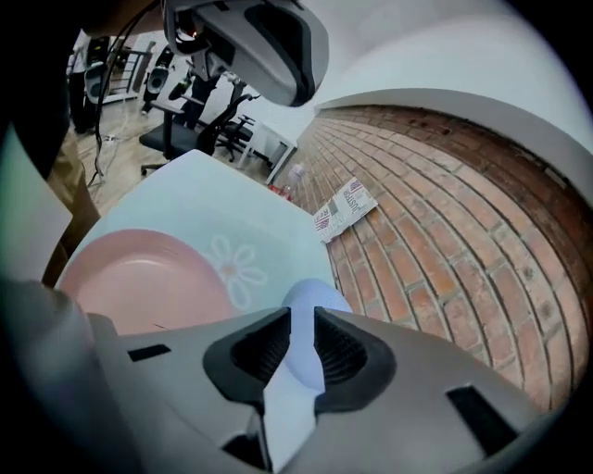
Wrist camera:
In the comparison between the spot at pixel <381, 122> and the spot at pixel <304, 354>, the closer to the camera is the spot at pixel <304, 354>.
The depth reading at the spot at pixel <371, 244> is 42 centimetres.
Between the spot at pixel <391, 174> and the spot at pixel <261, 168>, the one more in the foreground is the spot at pixel <391, 174>.
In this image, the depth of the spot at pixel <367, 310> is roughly 35 centimetres.
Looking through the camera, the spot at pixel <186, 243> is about 23 centimetres away.
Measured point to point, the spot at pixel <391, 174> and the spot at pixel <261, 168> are 256 centimetres apart.
